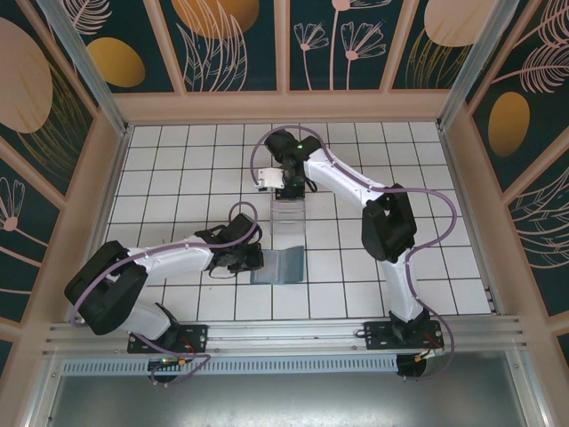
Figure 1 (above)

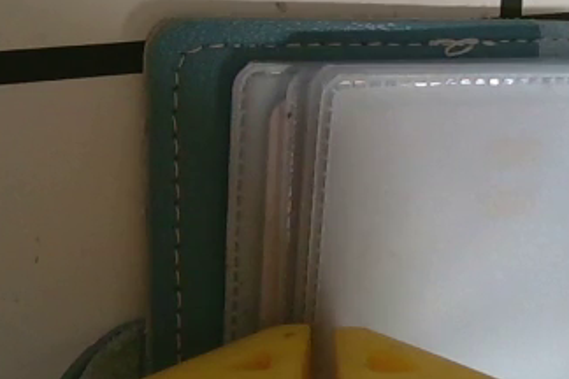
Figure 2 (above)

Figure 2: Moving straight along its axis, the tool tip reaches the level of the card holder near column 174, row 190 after 0.6 centimeters.
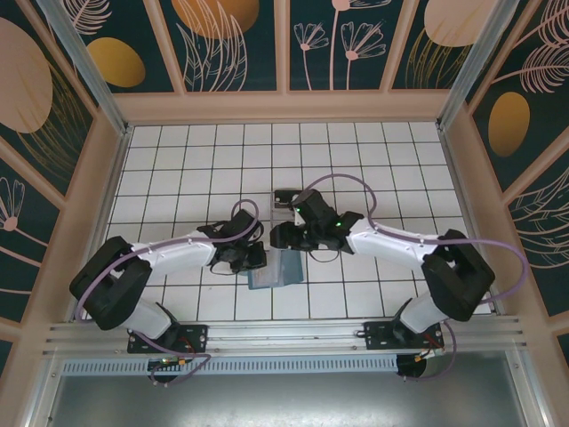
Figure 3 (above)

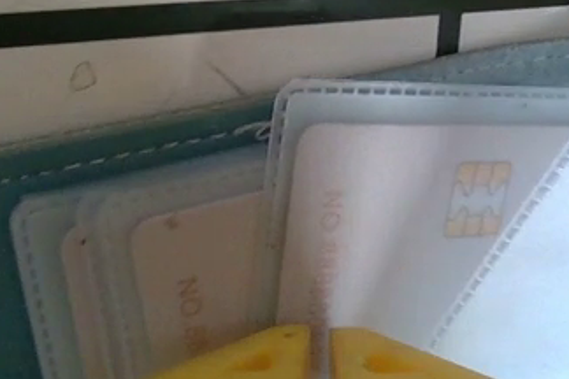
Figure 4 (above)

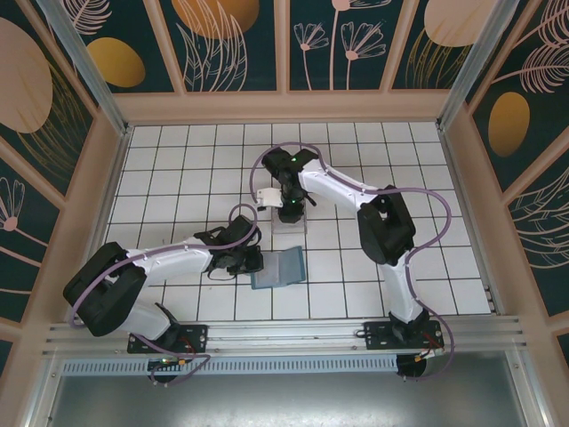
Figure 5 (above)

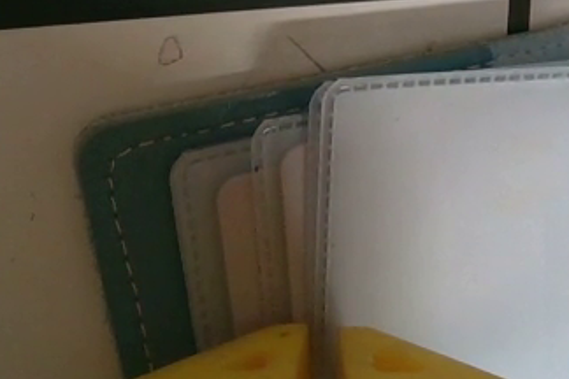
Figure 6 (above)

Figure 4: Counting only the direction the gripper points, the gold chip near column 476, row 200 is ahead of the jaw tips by 1.6 centimeters.
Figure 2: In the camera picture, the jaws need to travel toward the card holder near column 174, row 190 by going up.
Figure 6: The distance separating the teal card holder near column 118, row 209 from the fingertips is 3.4 centimeters.
